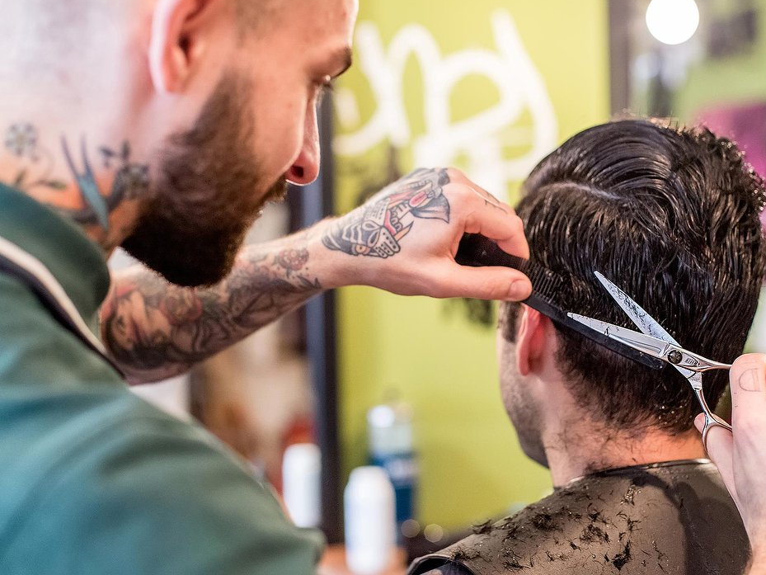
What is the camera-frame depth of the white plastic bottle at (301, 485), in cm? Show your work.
Edge pixels: (302, 442), (302, 527)
Real size across the line of sight ≈ 23.7 cm
Apparent size = 527 - 442 = 85 px
Focal length ≈ 810 px
Distance = focal length · real size / apparent size = 810 · 23.7 / 85 = 225.8 cm
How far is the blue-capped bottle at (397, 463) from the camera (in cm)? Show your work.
Edge pixels: (384, 403), (398, 528)
Real size across the line of sight ≈ 35.6 cm
Apparent size = √((398 - 384)² + (528 - 403)²) = 126 px
Distance = focal length · real size / apparent size = 810 · 35.6 / 126 = 228.9 cm
